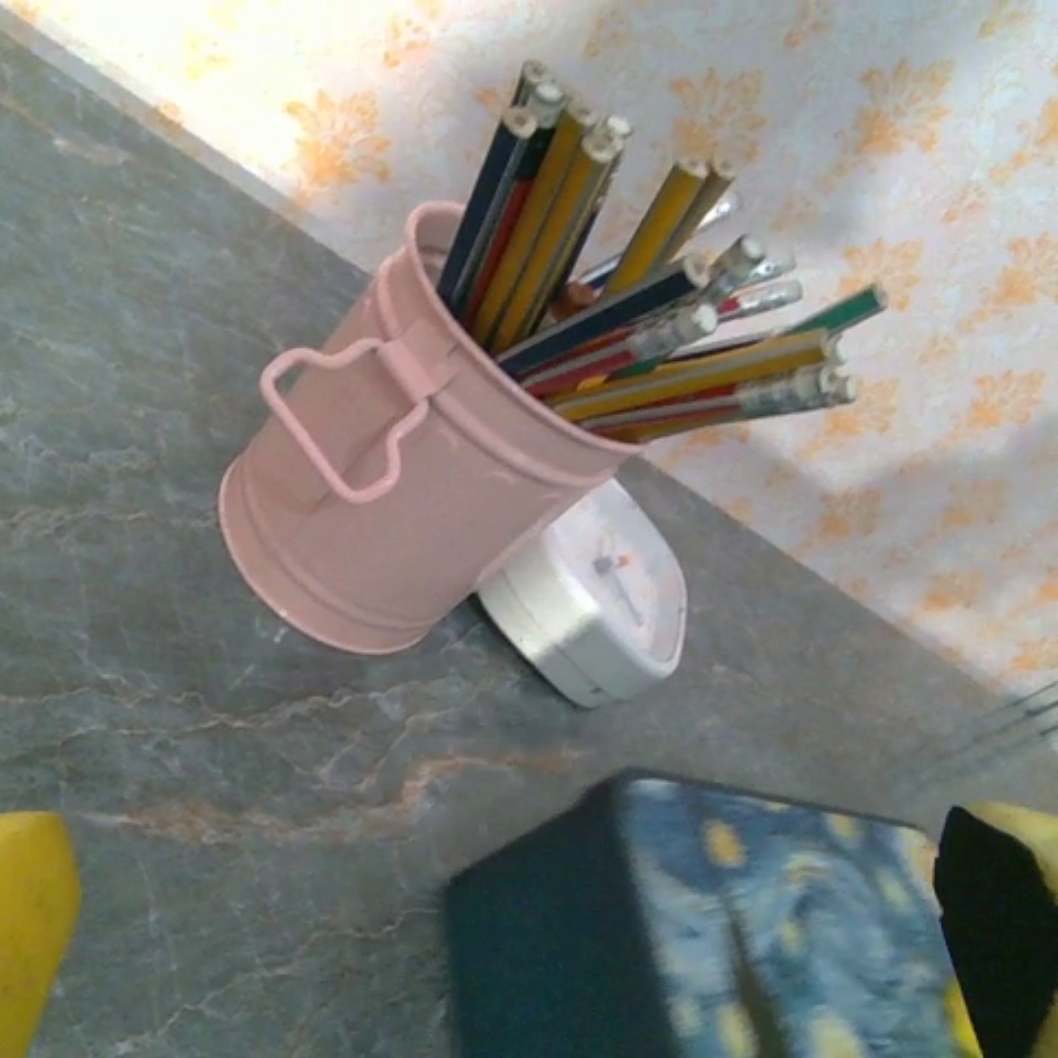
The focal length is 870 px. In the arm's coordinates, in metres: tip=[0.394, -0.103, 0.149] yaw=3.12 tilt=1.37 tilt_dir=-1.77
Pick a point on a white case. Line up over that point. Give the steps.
White case: at (591, 607)
Spot straight below the gripper: below the picture
Error right in the picture ≈ 0.114 m
Error up in the picture ≈ 0.173 m
Picture right, in the arm's axes = (cos(yaw), sin(yaw)) = (cos(3.12), sin(3.12)) = (-1.000, 0.022)
Picture up, in the arm's axes = (-sin(yaw), cos(yaw)) = (-0.022, -1.000)
Move = error right · picture right + error up · picture up = 0.114 · (-1.000, 0.022) + 0.173 · (-0.022, -1.000) = (-0.118, -0.170) m
Target = tip + move = (0.394, -0.103) + (-0.118, -0.170) = (0.276, -0.273) m
Length of the move = √((-0.118)² + (-0.170)²) = 0.207 m
Lined up before the move (within 0.02 m)? 0.207 ≥ 0.02, so no
